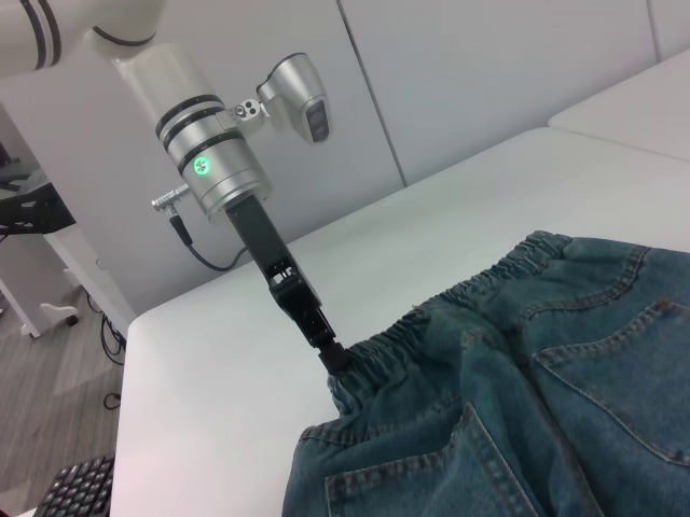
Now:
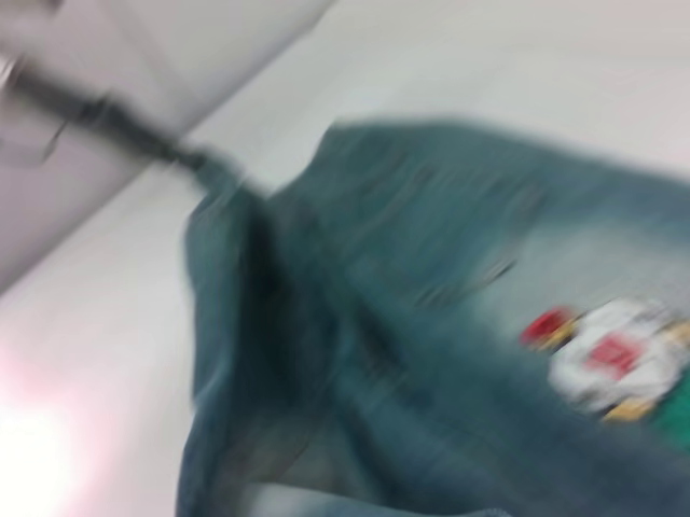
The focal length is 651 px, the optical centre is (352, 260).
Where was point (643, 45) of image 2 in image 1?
out of view
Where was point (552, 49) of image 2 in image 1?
out of view
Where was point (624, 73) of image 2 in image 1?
out of view
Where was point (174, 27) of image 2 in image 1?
[442, 62]
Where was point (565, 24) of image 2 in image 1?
out of view
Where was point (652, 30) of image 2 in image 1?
out of view
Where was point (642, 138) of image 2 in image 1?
out of view
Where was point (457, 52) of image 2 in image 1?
out of view
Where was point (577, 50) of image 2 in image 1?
out of view
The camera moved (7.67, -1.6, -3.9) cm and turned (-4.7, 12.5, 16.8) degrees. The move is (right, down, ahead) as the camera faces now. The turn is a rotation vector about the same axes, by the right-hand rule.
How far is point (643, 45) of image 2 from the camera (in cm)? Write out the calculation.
Match in image 1: out of view, so can't triangulate
Depth by eye ≈ 49.1 cm
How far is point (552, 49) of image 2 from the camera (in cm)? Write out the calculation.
Match in image 1: out of view, so can't triangulate
Depth by eye ≈ 55.3 cm
